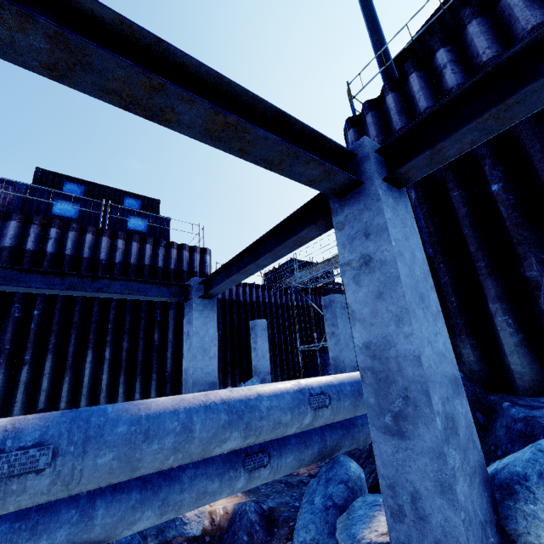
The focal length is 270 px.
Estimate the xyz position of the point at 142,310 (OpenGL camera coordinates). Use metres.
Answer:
(-4.80, -1.43, -10.07)

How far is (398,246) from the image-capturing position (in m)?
2.51

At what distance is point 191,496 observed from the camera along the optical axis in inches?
124

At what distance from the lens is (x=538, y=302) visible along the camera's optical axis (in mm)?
3404

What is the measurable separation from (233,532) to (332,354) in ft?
19.3

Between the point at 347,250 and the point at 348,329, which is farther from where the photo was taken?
the point at 348,329

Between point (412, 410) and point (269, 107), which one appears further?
point (269, 107)

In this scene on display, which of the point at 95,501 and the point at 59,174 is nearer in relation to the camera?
the point at 95,501

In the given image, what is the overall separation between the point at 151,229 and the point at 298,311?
450 inches

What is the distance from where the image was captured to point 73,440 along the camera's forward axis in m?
2.30

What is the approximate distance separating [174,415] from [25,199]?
13.1 m

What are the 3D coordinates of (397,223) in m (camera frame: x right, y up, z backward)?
(1.23, 0.48, -2.66)

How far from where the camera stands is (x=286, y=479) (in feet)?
18.3

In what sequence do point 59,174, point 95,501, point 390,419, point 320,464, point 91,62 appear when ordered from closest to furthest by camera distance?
point 91,62, point 390,419, point 95,501, point 320,464, point 59,174

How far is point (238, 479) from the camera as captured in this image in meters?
3.51

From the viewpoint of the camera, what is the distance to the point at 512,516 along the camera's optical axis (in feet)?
6.63

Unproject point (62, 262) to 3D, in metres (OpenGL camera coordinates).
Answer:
(-7.04, 0.33, -9.13)

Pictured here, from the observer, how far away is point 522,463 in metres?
2.08

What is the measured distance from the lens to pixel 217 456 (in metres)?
3.51

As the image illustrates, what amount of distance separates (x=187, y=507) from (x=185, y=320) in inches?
158

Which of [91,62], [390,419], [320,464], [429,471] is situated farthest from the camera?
[320,464]

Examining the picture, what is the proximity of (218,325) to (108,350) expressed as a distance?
7.31 meters

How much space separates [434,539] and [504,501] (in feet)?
2.20
